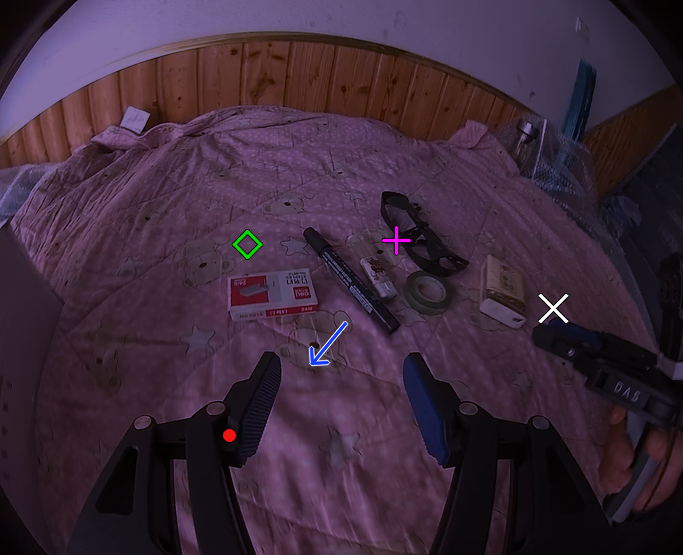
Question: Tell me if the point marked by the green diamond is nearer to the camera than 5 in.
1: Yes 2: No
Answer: 2

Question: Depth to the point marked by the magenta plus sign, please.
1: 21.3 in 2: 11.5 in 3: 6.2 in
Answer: 2

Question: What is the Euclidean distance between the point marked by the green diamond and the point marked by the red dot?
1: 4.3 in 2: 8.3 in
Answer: 2

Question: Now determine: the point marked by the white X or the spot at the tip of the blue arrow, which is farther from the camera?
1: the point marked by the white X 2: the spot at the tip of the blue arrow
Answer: 1

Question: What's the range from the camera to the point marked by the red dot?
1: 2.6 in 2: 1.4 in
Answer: 1

